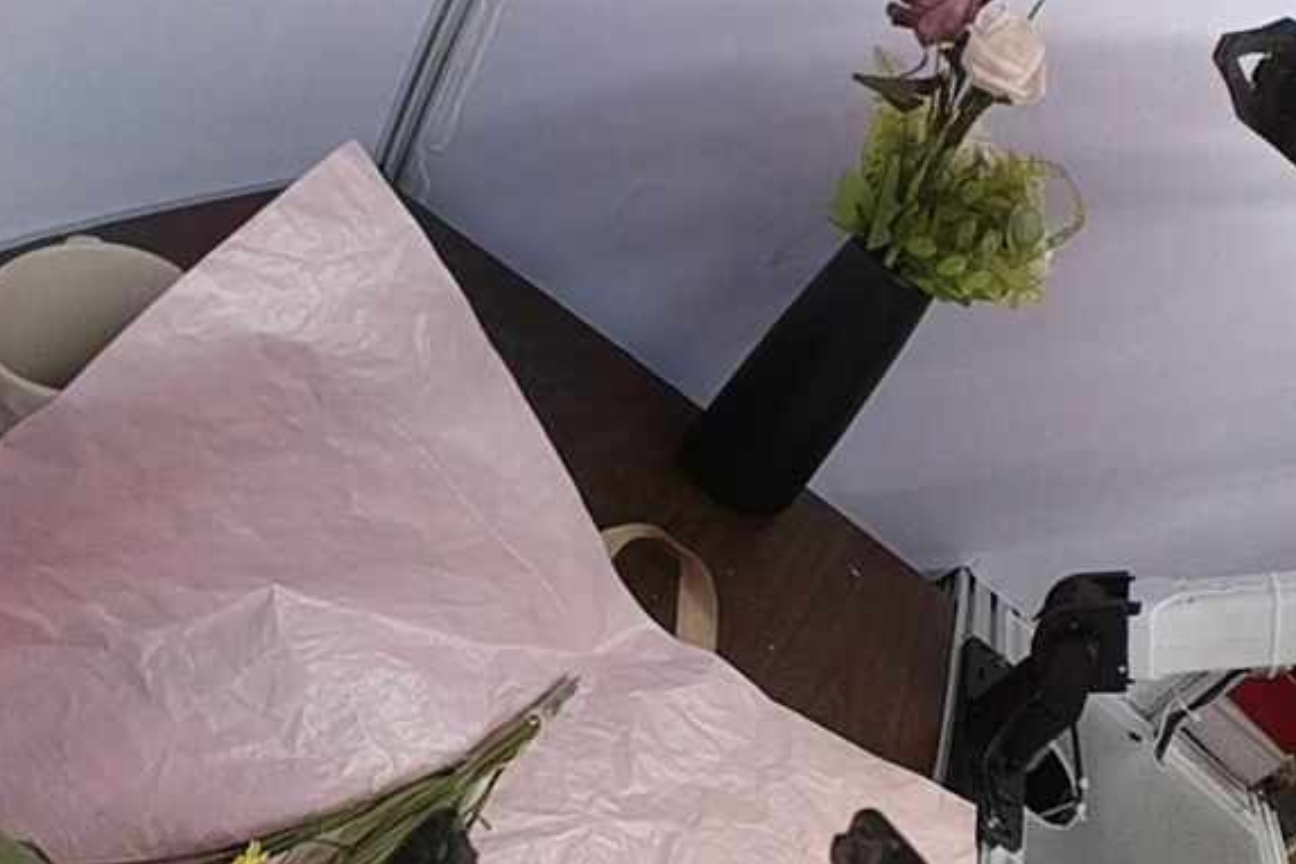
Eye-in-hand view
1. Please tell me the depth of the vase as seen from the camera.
526 mm
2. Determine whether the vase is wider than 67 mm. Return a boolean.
true
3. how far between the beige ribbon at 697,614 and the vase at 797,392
172 mm
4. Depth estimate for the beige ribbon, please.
462 mm
